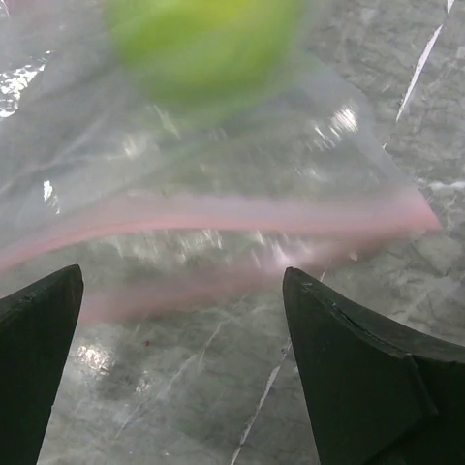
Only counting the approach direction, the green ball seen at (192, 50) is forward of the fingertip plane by 13 cm.
